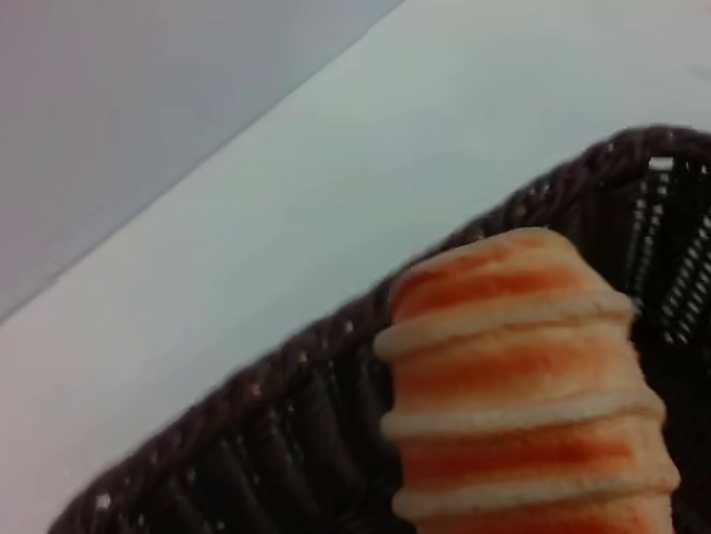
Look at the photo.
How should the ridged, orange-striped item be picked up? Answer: Grip it gently across its sides so it doesn't get squashed, then lift it straight up.
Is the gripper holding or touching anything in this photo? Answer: No gripper fingers are in view, and nothing can be seen being held.
What's the z-distance of pixel [346, 160] from the camera? Answer in a sentence. Answer: Pixel [346, 160] lies at roughly 52.4 centimetres from the camera.
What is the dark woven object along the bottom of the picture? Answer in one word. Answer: Basket
